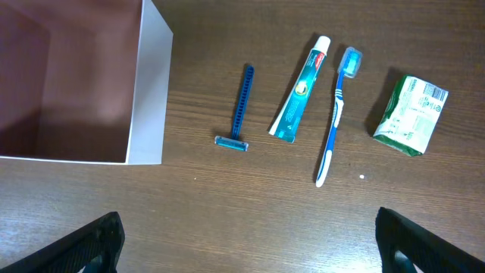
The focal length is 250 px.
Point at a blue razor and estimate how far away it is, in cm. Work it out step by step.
Pixel: (231, 142)
Edges: (230, 147), (250, 66)
Size in pixels = √((250 - 230)² + (147 - 66)²) = 83 px
Actual size ≈ 11.5 cm
Distance from the camera = focal length · actual size / size in pixels = 250 · 11.5 / 83 = 34.6 cm
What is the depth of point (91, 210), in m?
0.34
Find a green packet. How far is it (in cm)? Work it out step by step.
Pixel: (405, 130)
Edges: (396, 149), (426, 81)
Size in pixels = √((426 - 396)² + (149 - 81)²) = 74 px
Actual size ≈ 9.0 cm
Distance from the camera = focal length · actual size / size in pixels = 250 · 9.0 / 74 = 30.4 cm
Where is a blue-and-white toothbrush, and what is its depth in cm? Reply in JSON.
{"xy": [347, 70], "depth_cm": 32.4}
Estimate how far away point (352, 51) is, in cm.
32.4
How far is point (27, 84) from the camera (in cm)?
33.8
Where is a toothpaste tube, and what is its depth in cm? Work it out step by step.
Pixel: (283, 129)
Edges: (280, 138), (329, 39)
Size in pixels = √((329 - 280)² + (138 - 39)²) = 110 px
Actual size ≈ 14.6 cm
Distance from the camera = focal length · actual size / size in pixels = 250 · 14.6 / 110 = 33.2 cm
